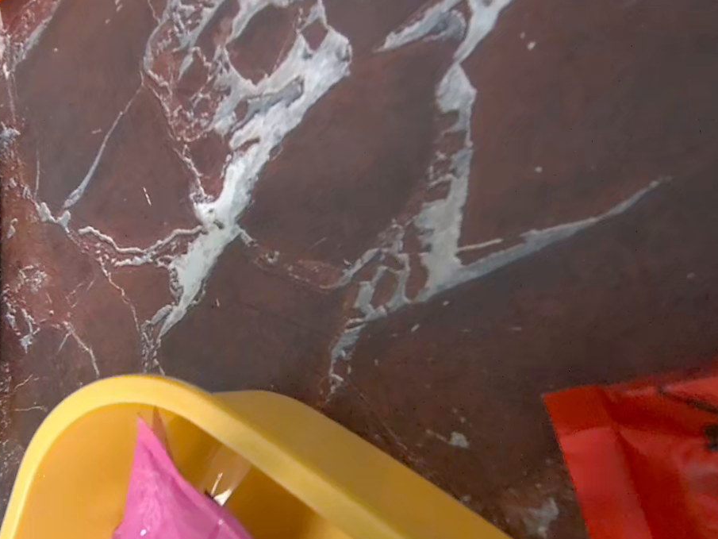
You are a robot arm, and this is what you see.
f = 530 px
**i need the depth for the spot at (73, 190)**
21.0 centimeters

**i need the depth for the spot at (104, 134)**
20.5 centimeters

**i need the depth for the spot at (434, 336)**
15.7 centimeters

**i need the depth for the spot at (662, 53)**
14.4 centimeters

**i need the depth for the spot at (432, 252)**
15.8 centimeters

